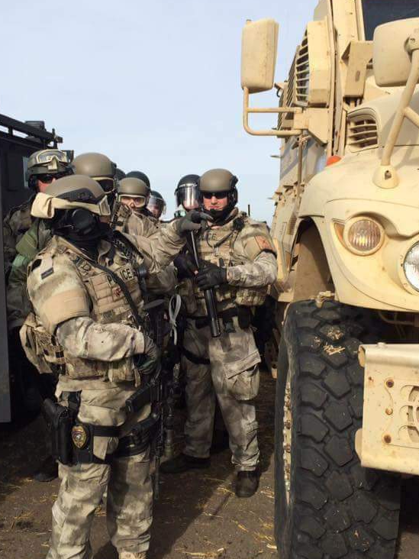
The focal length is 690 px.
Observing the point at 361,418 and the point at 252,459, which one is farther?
the point at 252,459

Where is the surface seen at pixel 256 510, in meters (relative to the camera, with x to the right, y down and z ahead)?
(0.27, 1.34, 4.02)

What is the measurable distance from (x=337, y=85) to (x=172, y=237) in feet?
4.73

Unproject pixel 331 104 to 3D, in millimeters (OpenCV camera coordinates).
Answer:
(755, -1083, 4266)

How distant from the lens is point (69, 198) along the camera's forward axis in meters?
2.93

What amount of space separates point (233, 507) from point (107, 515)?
3.28 ft

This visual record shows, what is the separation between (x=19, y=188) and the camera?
234 inches

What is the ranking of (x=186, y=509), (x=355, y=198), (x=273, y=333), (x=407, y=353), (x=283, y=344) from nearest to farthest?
(x=407, y=353) → (x=355, y=198) → (x=283, y=344) → (x=186, y=509) → (x=273, y=333)

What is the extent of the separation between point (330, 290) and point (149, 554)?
1.62 metres

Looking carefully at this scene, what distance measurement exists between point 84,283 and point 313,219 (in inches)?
41.3

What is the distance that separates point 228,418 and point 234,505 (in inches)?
21.5

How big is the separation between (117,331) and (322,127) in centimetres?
216

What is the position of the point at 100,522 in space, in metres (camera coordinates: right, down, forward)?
(-0.61, 1.36, 3.85)

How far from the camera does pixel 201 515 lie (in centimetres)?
394

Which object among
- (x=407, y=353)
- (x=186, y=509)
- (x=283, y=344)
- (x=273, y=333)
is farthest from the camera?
(x=273, y=333)

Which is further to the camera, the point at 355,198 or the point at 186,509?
the point at 186,509

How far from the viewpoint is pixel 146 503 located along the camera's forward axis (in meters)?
3.22

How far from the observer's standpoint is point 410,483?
169 inches

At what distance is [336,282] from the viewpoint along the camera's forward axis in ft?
8.59

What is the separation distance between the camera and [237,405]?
440 cm

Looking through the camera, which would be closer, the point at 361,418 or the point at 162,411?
the point at 361,418

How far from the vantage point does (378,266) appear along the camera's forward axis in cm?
257

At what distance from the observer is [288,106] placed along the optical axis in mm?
5205
